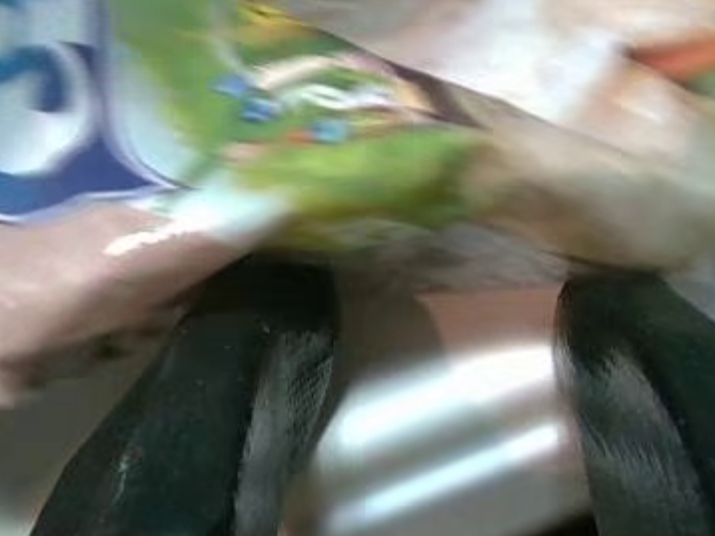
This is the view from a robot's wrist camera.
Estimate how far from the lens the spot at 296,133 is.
Approximately 8.3 cm
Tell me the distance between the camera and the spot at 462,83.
Approximately 9.3 cm
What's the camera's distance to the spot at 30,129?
Approximately 9.0 cm
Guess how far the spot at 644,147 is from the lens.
Approximately 8.7 cm
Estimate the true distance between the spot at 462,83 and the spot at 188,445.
Approximately 5.2 cm
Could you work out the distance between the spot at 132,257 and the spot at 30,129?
Approximately 2.5 cm
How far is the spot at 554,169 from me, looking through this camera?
Approximately 8.2 cm
